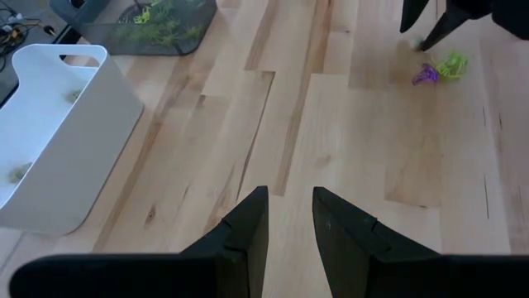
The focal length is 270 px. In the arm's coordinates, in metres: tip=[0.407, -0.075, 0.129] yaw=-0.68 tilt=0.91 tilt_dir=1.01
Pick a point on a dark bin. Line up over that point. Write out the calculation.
Dark bin: at (138, 27)
Going straight down, the gripper lands at: (304, 258)
Offset right in the picture ≈ -0.195 m
Offset up in the picture ≈ 0.284 m
Picture right, in the arm's axes = (cos(yaw), sin(yaw)) = (cos(-0.68), sin(-0.68)) = (0.778, -0.629)
Picture up, in the arm's axes = (-sin(yaw), cos(yaw)) = (0.629, 0.778)
Move = offset right × picture right + offset up × picture up = -0.195 × (0.778, -0.629) + 0.284 × (0.629, 0.778) = (0.027, 0.344) m
Target = tip + move = (0.407, -0.075) + (0.027, 0.344) = (0.434, 0.269) m
Length of the move = √(0.027² + 0.344²) = 0.345 m
Lined up already (within 0.02 m)? 0.345 ≥ 0.02, so no
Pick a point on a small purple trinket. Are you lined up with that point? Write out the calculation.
Small purple trinket: at (428, 74)
Going straight down, the gripper lands at: (304, 258)
Offset right in the picture ≈ 0.146 m
Offset up in the picture ≈ 0.177 m
Picture right, in the arm's axes = (cos(yaw), sin(yaw)) = (cos(-0.68), sin(-0.68)) = (0.778, -0.629)
Picture up, in the arm's axes = (-sin(yaw), cos(yaw)) = (0.629, 0.778)
Move = offset right × picture right + offset up × picture up = 0.146 × (0.778, -0.629) + 0.177 × (0.629, 0.778) = (0.225, 0.046) m
Target = tip + move = (0.407, -0.075) + (0.225, 0.046) = (0.632, -0.029) m
Length of the move = √(0.225² + 0.046²) = 0.230 m
Lined up (within 0.02 m)? 0.230 ≥ 0.02, so no
